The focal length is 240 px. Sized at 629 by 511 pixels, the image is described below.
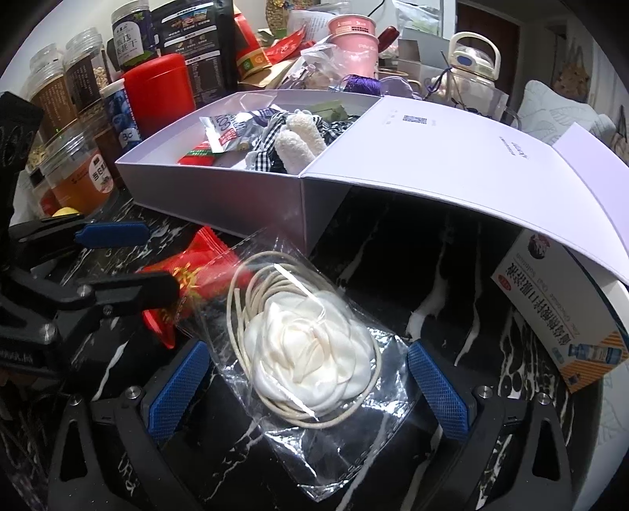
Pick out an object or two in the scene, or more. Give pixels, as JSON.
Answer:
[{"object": "crinkly clear bag", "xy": [315, 354]}]

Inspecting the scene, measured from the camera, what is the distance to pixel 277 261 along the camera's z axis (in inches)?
5.06

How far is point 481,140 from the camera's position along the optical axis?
124 mm

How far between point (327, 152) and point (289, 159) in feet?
0.109

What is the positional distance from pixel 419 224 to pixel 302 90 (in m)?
0.233

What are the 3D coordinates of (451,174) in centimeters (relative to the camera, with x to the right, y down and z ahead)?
(6.6, -4.4, 9.3)

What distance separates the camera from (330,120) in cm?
21.0

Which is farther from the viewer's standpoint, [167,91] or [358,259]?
[167,91]

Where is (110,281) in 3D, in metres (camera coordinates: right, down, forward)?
(-0.084, 0.006, 0.077)

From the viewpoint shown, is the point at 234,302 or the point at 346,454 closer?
the point at 346,454

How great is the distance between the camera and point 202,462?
0.264 ft

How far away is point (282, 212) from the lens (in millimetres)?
130

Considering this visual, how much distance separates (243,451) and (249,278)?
0.292 feet

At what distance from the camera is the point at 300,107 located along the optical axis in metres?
0.273

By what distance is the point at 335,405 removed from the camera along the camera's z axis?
0.089 metres

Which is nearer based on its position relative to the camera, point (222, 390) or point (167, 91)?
point (222, 390)

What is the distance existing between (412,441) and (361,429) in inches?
1.04

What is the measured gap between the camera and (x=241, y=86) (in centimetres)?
29.6
